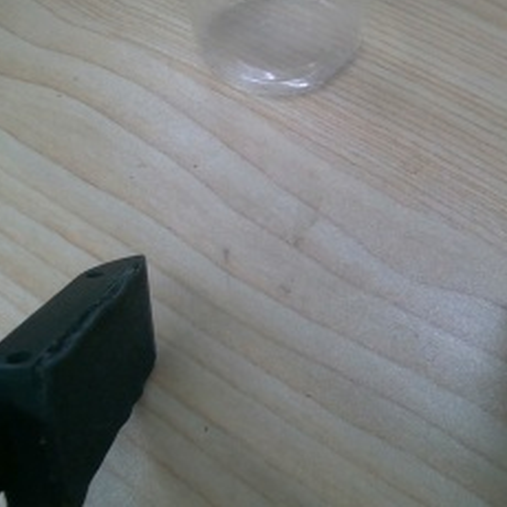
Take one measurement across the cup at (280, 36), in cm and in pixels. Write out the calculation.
True span ≈ 5.0 cm
Edges: (197, 36), (358, 36)
Span in the image = 358 - 197 = 161 px
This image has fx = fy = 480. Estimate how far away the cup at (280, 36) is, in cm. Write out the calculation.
Depth = focal length * true span / span in the image = 480 * 5.0 / 161 = 14.9 cm
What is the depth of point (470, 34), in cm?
14.8
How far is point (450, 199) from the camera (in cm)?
11.9
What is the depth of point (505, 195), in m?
0.119
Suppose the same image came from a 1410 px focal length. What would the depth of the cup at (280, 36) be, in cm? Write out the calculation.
Depth = focal length * true span / span in the image = 1410 * 5.0 / 161 = 43.8 cm
